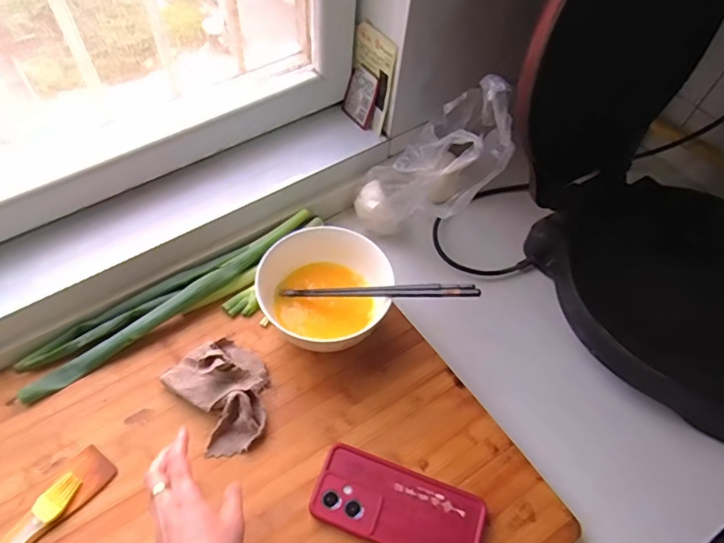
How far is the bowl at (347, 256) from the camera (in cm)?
57.6
